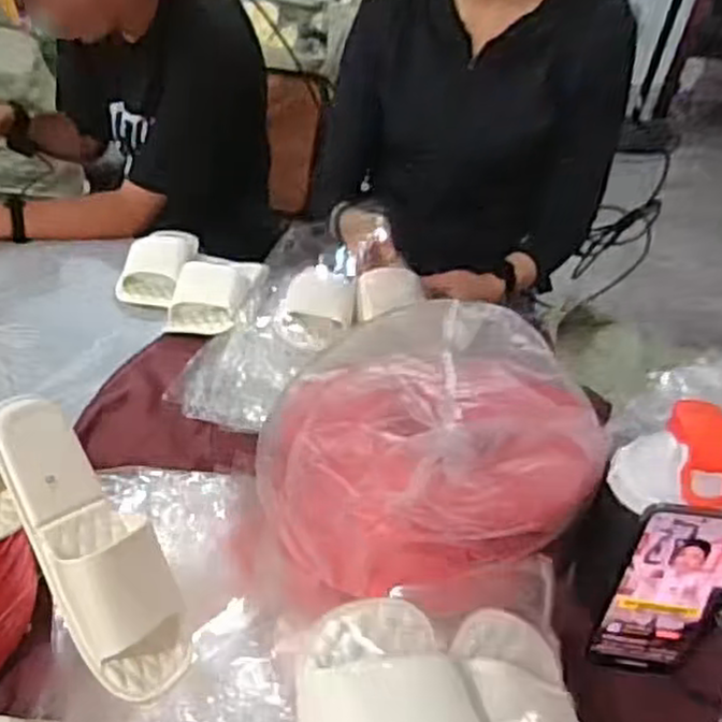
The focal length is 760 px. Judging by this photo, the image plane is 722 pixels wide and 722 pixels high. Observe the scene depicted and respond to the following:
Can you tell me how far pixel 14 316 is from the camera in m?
1.159

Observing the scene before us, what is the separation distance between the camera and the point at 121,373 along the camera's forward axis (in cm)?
102.7

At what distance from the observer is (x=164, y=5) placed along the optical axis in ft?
4.939

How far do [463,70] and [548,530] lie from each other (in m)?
0.870

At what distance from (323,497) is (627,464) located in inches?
9.71

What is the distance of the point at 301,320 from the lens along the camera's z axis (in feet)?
3.455

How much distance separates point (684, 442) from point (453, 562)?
192 mm

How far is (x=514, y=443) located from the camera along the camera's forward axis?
2.133ft

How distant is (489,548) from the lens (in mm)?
642

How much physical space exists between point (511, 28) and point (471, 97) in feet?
0.311

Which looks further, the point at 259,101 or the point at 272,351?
the point at 259,101

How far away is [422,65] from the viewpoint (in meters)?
1.361

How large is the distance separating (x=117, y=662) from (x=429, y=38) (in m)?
1.088

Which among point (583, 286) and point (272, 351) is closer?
point (272, 351)

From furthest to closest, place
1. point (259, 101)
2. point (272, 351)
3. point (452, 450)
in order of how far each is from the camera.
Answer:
point (259, 101) → point (272, 351) → point (452, 450)

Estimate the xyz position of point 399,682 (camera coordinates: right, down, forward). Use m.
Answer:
(0.023, 0.187, 0.426)

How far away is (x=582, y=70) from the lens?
4.412ft

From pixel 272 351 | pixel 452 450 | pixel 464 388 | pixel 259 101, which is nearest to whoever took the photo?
pixel 452 450

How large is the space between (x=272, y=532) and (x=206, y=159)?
46.18 inches

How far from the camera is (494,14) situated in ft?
4.264

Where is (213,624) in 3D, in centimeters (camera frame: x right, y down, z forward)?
(-12.5, 22.8, 61.8)

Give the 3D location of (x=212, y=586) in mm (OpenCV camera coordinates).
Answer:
(-132, 202, 648)
